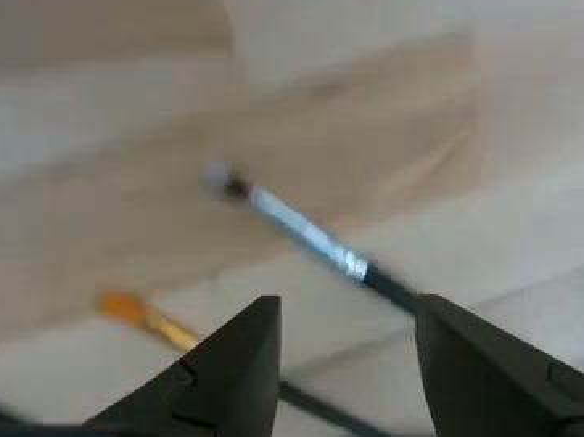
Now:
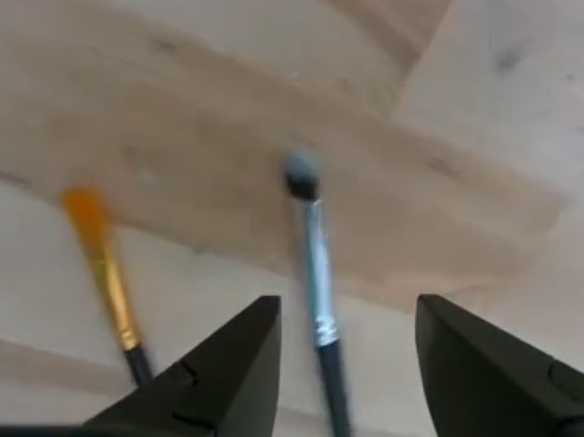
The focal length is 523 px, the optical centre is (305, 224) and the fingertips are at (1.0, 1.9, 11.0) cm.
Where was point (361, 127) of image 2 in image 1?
[239, 113]
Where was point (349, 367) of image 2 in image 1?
[402, 278]
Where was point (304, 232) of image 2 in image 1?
[269, 218]
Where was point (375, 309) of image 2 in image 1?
[382, 226]
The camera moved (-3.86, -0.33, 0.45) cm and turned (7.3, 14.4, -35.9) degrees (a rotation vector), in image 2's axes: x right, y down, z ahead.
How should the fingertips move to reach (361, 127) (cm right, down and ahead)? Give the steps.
Same point in image 1: (239, 113)
Lens distortion: small
With the camera's turn undone = (239, 113) rotated by (-7.3, -14.4, 35.9) degrees = (172, 115)
Parallax in x = 172 - 361 = -189 px
Pixels from centre = 172 - 305 = -133 px
Depth = (focal length * move right - pixels from centre * move ahead) / parallax = (523 * (-3.86) - (-133) * 0.45) / (-189) = (-2018.78 - (-59.85)) / (-189) = -1958.93 / (-189) = 10.4 cm
Right of the camera = (x - centre x) * depth / focal length = (361 - 305) * 10.4 / 523 = 1.1 cm
Down from the camera = (y - centre y) * depth / focal length = (127 - 224) * 10.4 / 523 = -1.9 cm
From the fingertips = (right, down, depth) - fingertips = (1.1, -1.9, 10.4) - (1.0, 1.9, 11.0) = (0.1, -3.8, -0.6) cm
Between the fingers? no
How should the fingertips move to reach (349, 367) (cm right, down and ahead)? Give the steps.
Same point in image 1: (402, 278)
Lens distortion: small
With the camera's turn undone = (402, 278) rotated by (-7.3, -14.4, 35.9) degrees = (207, 350)
Parallax in x = 207 - 349 = -142 px
Pixels from centre = 207 - 305 = -98 px
Depth = (focal length * move right - pixels from centre * move ahead) / parallax = (523 * (-3.86) - (-98) * 0.45) / (-142) = (-2018.78 - (-44.1)) / (-142) = -1974.68 / (-142) = 13.9 cm
Right of the camera = (x - centre x) * depth / focal length = (349 - 305) * 13.9 / 523 = 1.2 cm
Down from the camera = (y - centre y) * depth / focal length = (367 - 224) * 13.9 / 523 = 3.8 cm
From the fingertips = (right, down, depth) - fingertips = (1.2, 3.8, 13.9) - (1.0, 1.9, 11.0) = (0.2, 1.9, 2.9) cm
Between the fingers? no
